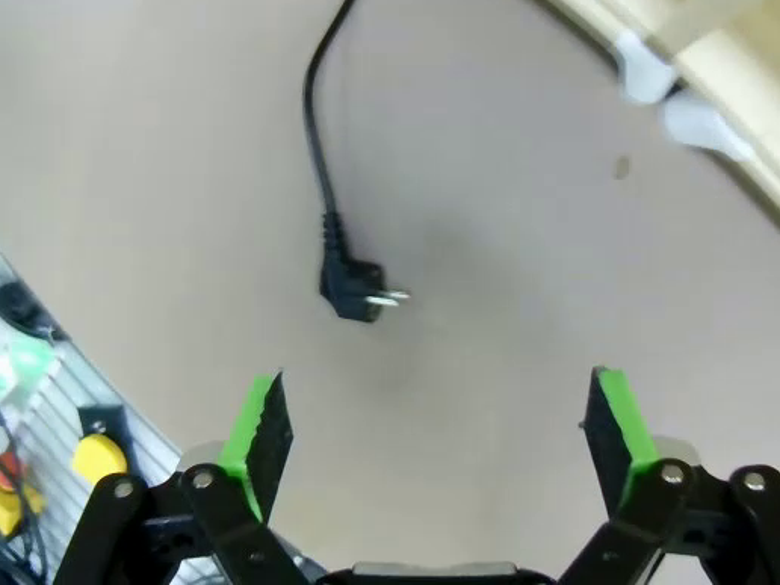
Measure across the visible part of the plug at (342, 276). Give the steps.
Real size ≈ 3.3 cm
Edges: (322, 294), (362, 260)
Size in pixels = √((362 - 322)² + (294 - 260)²) = 52 px
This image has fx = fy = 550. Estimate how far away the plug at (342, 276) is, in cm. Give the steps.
Distance = focal length · real size / size in pixels = 550 · 3.3 / 52 = 34.9 cm
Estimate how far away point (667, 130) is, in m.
0.337
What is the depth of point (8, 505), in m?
0.450
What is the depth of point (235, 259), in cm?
35.1
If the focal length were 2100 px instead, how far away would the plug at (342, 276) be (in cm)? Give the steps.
Distance = focal length · real size / size in pixels = 2100 · 3.3 / 52 = 133.3 cm
